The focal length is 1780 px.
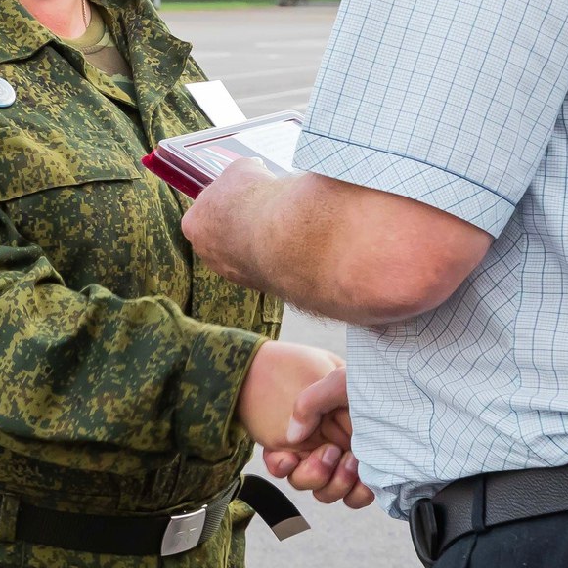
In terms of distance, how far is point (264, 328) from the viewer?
8.77ft

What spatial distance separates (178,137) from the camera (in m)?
2.14

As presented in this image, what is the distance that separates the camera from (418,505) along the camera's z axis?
6.02 feet

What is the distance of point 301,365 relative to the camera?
2.06m

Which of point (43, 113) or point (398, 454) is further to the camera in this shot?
point (43, 113)

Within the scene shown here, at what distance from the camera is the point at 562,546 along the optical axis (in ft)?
5.60

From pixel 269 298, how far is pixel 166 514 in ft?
1.46

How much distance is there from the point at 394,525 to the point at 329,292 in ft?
13.8

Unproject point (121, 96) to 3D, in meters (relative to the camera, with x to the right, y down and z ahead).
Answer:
(-0.23, -0.26, 2.48)

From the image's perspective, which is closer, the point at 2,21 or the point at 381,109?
the point at 381,109

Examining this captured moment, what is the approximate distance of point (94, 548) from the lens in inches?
90.4

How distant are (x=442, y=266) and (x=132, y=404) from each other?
52cm

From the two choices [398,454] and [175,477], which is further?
[175,477]

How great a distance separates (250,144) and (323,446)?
0.37 m

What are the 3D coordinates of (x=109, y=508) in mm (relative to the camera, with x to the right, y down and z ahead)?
(-223, 287, 2296)

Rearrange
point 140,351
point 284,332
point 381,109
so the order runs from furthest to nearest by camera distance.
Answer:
point 284,332 → point 140,351 → point 381,109

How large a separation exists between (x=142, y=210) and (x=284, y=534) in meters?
0.61

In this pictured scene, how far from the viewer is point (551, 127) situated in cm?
166

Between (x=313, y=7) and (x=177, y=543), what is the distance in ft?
185

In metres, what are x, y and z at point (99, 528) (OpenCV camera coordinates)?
(-0.24, 0.31, 2.30)

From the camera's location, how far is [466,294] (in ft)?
5.70

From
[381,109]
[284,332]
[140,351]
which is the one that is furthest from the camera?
[284,332]

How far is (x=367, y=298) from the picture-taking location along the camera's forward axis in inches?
65.5
